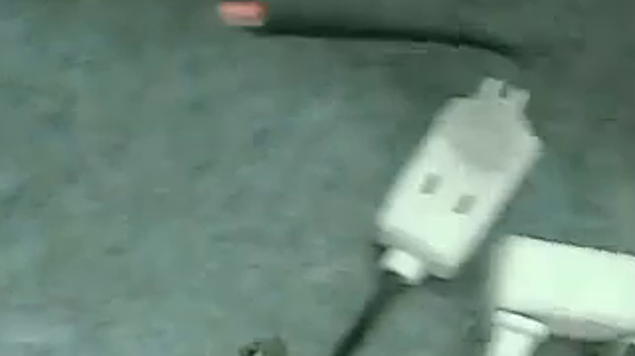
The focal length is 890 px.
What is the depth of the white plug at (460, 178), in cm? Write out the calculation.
Actual size ≈ 6.3 cm
Edges: (399, 273), (518, 89)
Size in pixels = sqrt((518 - 399)^2 + (273 - 89)^2) = 219 px
Distance from the camera = focal length * actual size / size in pixels = 890 * 6.3 / 219 = 25.6 cm
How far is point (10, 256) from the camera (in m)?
0.268
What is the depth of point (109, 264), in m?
0.268
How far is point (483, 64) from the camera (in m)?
0.295
